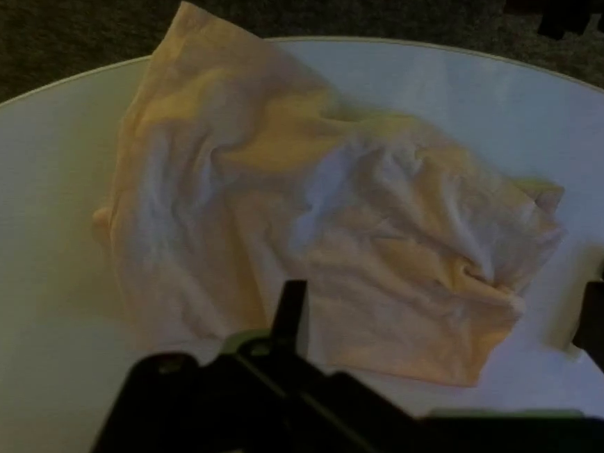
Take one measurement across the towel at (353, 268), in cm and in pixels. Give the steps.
Actual span ≈ 40.1 cm
Opposite edges: (117, 149), (499, 342)
Span in pixels = √((499 − 117)² + (342 − 149)²) = 428 px
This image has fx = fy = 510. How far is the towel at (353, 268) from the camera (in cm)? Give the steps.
Depth = focal length × actual span ÷ span in pixels = 510 × 40.1 ÷ 428 = 47.8 cm
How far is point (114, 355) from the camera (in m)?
0.51
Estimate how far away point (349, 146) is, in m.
0.43
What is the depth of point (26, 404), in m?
0.53
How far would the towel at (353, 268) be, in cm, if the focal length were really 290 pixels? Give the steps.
Depth = focal length × actual span ÷ span in pixels = 290 × 40.1 ÷ 428 = 27.2 cm
